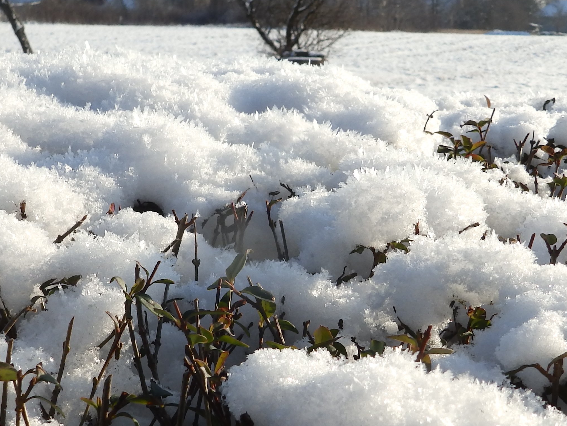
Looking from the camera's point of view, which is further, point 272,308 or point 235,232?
point 235,232

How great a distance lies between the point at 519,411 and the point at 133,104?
2.05 meters

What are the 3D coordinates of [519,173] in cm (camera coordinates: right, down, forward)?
(80, -13, 264)

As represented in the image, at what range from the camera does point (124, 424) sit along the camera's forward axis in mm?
1246

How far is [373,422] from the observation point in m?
1.01

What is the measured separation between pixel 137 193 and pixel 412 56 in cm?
1938

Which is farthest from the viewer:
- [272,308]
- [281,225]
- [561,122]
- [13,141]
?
[561,122]

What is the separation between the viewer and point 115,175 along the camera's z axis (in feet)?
7.02

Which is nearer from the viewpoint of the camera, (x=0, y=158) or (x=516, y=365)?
(x=516, y=365)

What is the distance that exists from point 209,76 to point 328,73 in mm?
539

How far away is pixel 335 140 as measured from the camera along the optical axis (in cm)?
250

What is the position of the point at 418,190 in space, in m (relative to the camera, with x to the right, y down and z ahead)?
(0.34, -0.05, 1.93)

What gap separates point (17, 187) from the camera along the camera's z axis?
190 cm

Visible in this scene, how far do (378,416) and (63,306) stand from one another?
730 mm

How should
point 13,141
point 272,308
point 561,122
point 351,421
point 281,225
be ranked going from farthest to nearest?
point 561,122
point 13,141
point 281,225
point 272,308
point 351,421

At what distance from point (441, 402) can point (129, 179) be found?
1304 millimetres

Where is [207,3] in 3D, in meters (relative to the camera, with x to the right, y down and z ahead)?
(-4.52, -12.24, 43.92)

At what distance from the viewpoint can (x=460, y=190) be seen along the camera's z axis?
2.03m

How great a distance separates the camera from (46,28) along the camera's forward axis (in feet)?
96.8

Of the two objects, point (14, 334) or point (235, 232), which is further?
point (235, 232)

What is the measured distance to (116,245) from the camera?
63.7 inches

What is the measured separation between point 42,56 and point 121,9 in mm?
44174

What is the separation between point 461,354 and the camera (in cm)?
139
